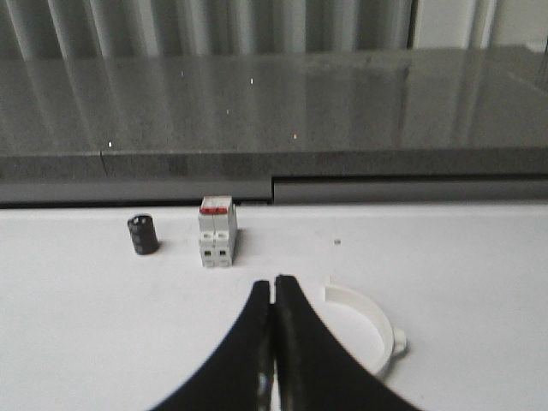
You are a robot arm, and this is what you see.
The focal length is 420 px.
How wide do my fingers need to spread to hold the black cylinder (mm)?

28 millimeters

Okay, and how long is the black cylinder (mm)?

51 millimeters

